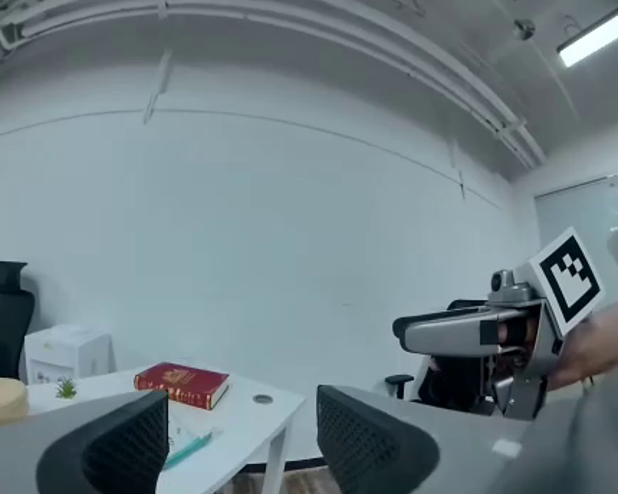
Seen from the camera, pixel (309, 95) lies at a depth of 4.7 feet.
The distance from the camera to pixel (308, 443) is 3.4 feet.
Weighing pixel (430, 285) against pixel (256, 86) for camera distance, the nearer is pixel (256, 86).
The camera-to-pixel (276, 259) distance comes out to 3.7 feet.
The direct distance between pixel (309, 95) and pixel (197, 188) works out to 3.4 feet.
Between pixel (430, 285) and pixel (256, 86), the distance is 5.9 feet.
